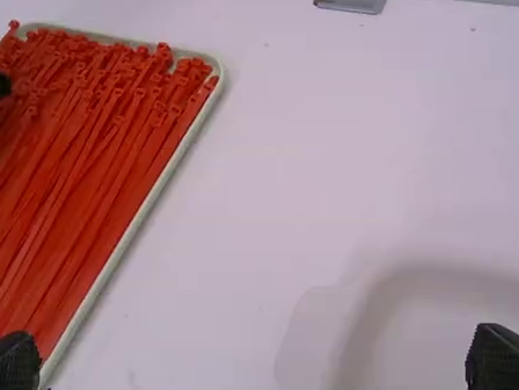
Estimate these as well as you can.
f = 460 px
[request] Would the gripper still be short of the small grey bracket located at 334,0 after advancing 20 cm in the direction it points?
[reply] yes
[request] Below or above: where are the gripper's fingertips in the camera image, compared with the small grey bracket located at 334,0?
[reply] below
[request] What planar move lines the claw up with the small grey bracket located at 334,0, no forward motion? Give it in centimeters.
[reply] right by 7.5 cm and up by 4.4 cm
